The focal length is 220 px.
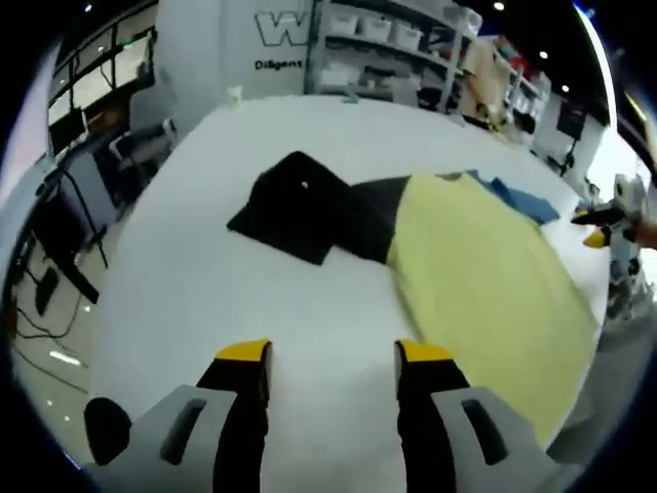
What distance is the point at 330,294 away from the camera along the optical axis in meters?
0.17

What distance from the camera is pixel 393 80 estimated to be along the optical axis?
1.54 meters

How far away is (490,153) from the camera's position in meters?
0.60

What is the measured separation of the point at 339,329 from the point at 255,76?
267.2 cm

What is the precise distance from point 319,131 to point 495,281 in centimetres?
43.0

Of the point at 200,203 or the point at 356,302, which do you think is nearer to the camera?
the point at 356,302

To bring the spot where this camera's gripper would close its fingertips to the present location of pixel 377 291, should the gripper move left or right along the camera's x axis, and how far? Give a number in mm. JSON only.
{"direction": "right", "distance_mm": 39}

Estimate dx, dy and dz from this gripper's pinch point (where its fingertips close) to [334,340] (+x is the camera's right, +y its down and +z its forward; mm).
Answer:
(3, 17, 23)

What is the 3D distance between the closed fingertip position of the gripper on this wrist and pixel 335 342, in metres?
0.03

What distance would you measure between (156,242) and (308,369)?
0.685 ft

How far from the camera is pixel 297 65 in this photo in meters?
1.81

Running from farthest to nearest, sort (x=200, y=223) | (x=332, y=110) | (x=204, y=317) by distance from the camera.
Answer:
(x=332, y=110)
(x=200, y=223)
(x=204, y=317)

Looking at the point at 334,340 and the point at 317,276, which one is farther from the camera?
the point at 317,276

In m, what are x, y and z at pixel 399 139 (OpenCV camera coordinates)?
(0.159, -0.259, 0.463)

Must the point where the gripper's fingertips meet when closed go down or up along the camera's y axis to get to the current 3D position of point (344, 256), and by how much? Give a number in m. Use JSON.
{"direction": "up", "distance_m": 0.042}

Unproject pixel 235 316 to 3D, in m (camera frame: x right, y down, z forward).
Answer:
(-0.076, 0.054, 0.150)

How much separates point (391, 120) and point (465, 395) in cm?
72.2

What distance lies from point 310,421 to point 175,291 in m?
0.15

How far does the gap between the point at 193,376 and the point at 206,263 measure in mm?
104

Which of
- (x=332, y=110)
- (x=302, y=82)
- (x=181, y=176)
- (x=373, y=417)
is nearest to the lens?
(x=373, y=417)

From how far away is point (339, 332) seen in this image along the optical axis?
153mm

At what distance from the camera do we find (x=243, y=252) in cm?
19.3

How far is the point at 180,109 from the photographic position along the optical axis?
144.7 cm

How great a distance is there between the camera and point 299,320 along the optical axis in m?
0.15

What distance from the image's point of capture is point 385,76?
6.956 feet

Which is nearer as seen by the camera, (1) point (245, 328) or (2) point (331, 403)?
(2) point (331, 403)

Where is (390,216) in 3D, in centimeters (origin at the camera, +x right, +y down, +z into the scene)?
(6.3, -3.4, 23.6)
